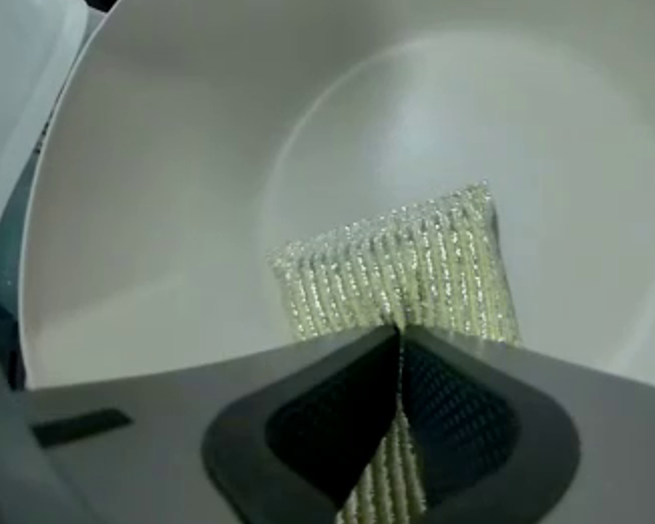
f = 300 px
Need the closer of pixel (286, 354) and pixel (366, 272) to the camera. Pixel (286, 354), I think.
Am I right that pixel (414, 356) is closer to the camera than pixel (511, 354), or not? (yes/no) no
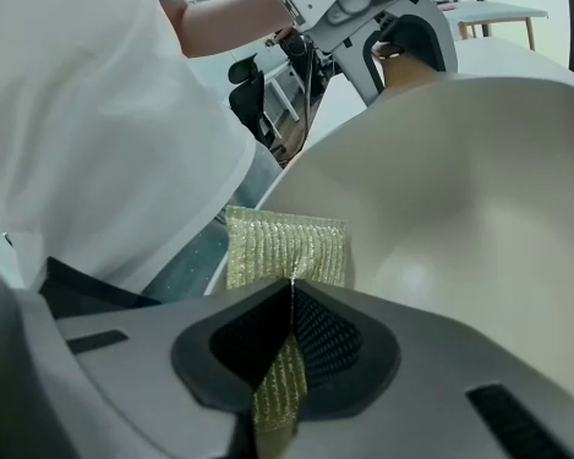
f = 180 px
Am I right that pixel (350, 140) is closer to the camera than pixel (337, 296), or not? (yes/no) no
